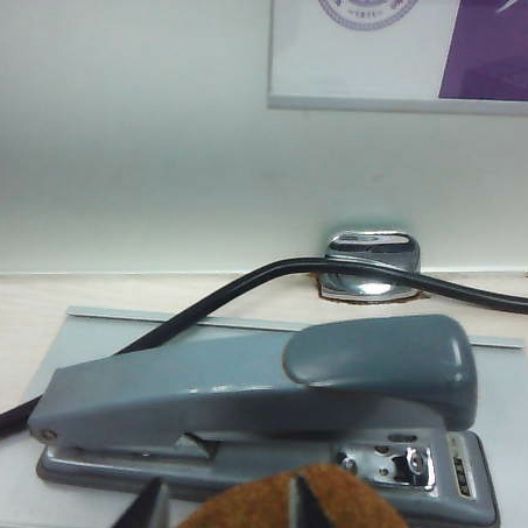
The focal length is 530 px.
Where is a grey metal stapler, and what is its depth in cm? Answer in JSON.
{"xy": [368, 395], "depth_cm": 12.7}
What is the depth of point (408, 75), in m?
0.185
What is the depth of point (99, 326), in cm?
21.2
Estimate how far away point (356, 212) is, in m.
0.225
